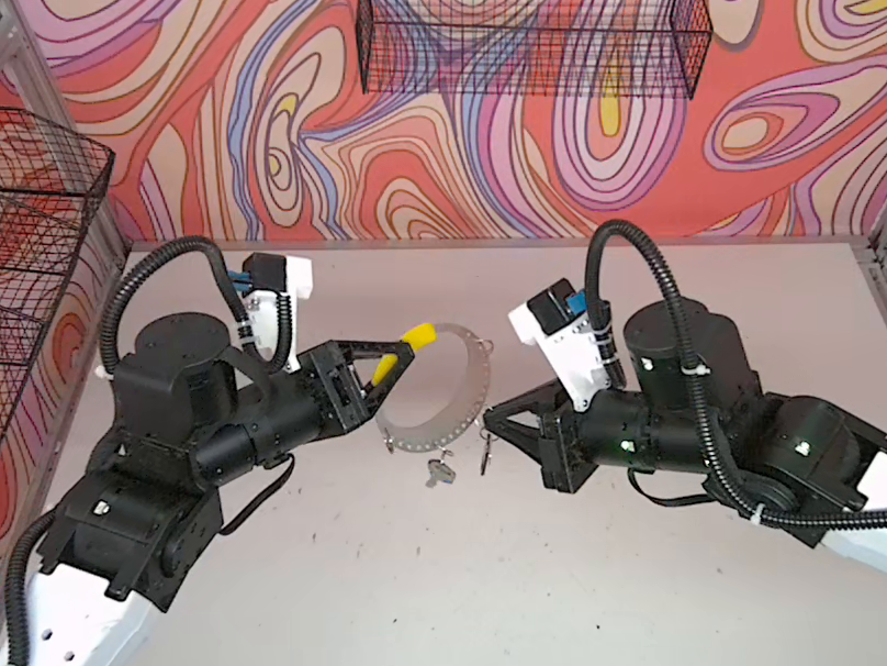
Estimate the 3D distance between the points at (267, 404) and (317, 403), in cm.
3.8
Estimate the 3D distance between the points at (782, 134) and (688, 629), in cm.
69.8
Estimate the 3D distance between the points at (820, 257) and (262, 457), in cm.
98.9
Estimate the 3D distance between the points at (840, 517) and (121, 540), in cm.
42.4
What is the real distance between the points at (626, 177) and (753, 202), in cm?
20.9
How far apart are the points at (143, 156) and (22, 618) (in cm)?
85.2
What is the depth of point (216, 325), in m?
0.52
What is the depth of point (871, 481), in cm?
48.0
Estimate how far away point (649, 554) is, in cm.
92.3
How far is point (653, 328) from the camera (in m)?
0.53
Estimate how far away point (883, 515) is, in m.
0.47
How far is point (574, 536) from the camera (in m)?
0.94
